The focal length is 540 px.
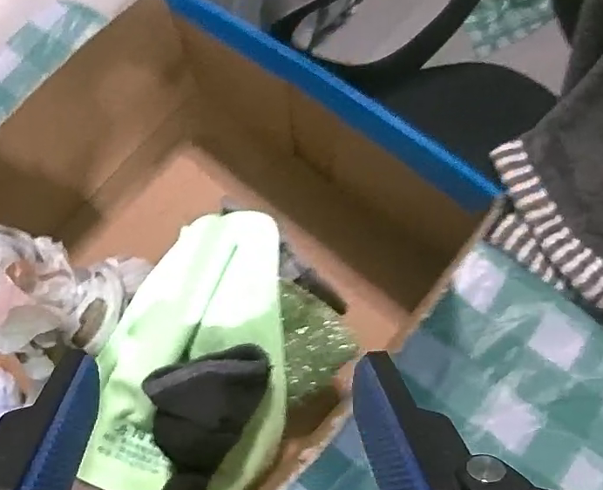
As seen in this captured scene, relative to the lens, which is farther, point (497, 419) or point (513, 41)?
point (513, 41)

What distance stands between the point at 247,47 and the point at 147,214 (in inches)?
5.47

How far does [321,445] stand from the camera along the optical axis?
0.196m

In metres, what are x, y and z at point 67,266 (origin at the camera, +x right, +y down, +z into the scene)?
(-0.117, 0.011, 0.252)

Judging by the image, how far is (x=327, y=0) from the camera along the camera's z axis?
50.5cm

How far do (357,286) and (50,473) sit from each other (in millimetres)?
258

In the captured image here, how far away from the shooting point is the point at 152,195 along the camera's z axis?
1.173 feet

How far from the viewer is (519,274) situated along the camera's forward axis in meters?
0.331

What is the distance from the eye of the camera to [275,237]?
0.880 ft

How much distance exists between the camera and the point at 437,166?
0.242 meters

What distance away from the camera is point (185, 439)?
233 millimetres

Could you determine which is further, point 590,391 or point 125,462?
point 590,391

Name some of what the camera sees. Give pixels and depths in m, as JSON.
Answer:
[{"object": "sock", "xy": [214, 406], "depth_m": 0.231}, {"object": "box", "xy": [110, 119], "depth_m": 0.326}]

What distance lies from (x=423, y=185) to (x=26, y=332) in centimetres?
20.1

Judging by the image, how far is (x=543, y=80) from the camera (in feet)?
3.953

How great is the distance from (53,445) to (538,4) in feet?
5.100

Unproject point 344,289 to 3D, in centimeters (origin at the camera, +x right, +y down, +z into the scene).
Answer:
(2.7, 2.7, 33.1)

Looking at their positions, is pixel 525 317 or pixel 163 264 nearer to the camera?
pixel 163 264
